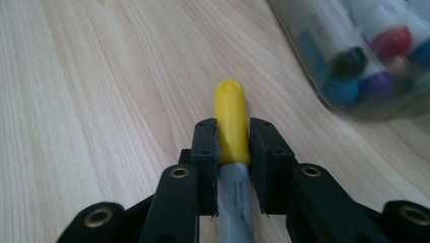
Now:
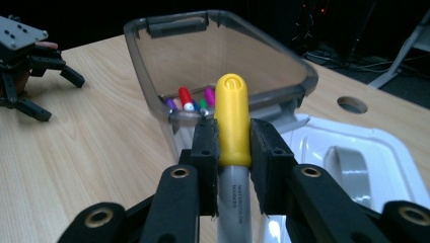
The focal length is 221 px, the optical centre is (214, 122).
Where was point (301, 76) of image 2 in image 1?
out of view
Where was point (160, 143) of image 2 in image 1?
[263, 27]
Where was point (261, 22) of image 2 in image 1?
out of view
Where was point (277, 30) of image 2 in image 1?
out of view
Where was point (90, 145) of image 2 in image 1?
[130, 16]
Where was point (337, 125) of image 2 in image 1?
out of view
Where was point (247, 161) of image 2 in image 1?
moved
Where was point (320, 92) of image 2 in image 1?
out of view
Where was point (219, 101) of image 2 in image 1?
moved
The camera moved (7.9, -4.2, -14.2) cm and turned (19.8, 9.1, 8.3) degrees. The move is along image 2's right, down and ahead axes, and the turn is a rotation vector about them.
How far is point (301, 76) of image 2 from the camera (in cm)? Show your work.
Match in image 1: out of view, so can't triangulate
Depth ≈ 22.6 cm
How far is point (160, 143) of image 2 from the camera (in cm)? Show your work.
Match in image 1: (263, 27)
Lens distortion: small
Without the rotation = (263, 27) rotated by (-19.8, -9.1, -8.3) degrees = (217, 106)
Shift in x = 217 − 160 = 57 px
Pixels from centre = 217 − 214 = 3 px
Depth = (focal length × move right − pixels from centre × move ahead) ÷ shift = (221 × 7.9 − 3 × (-14.2)) ÷ 57 = (1745.9 − (-42.6)) ÷ 57 = 1788.5 ÷ 57 = 31.4 cm
